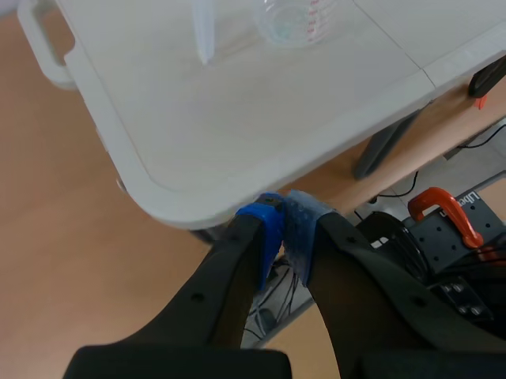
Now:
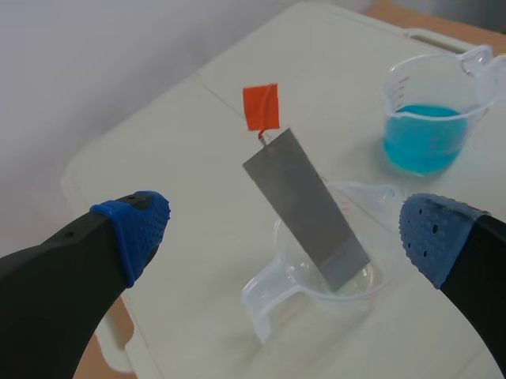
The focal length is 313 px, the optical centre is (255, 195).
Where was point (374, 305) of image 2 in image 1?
[315, 49]
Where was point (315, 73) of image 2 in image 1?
out of view
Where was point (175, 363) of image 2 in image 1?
[115, 70]
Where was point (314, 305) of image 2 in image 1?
[260, 44]
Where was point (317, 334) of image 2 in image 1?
[257, 65]
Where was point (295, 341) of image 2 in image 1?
[235, 68]
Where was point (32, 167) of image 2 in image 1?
out of view
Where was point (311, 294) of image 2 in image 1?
[259, 34]
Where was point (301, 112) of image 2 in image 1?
out of view
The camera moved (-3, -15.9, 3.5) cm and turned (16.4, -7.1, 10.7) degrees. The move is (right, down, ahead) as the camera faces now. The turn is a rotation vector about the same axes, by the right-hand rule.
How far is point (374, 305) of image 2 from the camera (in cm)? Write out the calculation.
In image 1: (315, 49)
Lens distortion: small
Corrected for the turn = (315, 49) rotated by (-16.4, 7.1, -10.7) degrees = (330, 134)
Shift in y = 134 - 305 = -171 px
Pixels from centre = 134 - 195 = -61 px
Depth = (focal length · move down - pixels from centre · move ahead) / shift = (313 · (-15.9) - (-61) · 3.5) / (-171) = (-4976.7 - (-213.5)) / (-171) = -4763.2 / (-171) = 27.9 cm
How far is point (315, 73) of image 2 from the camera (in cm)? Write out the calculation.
In image 1: out of view, so can't triangulate
Depth ≈ 45.2 cm
